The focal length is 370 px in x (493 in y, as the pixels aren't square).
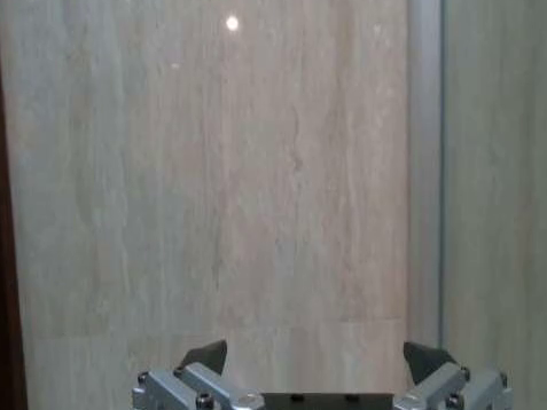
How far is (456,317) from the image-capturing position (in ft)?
1.432

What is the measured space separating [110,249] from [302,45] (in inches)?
11.82

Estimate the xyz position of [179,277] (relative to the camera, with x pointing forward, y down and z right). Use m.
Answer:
(0.468, 0.069, -0.115)

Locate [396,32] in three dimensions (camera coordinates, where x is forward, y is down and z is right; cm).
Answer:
(45.2, -15.8, 15.1)

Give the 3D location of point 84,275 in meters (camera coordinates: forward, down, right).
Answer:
(0.471, 0.066, -0.232)

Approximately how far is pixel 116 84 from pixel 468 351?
0.498 m

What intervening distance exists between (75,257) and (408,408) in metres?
0.453

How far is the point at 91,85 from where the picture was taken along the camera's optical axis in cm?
46.4

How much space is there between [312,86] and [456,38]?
0.171 meters

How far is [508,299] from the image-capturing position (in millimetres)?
441

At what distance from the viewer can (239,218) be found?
18.26 inches

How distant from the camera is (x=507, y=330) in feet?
1.448

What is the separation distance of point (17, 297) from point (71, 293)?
0.060 metres

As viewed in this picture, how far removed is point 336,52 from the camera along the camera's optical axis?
455mm

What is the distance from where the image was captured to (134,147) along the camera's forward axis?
1.525 feet

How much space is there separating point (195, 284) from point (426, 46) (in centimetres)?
34.7

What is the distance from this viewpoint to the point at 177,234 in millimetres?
466

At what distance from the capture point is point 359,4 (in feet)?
1.487
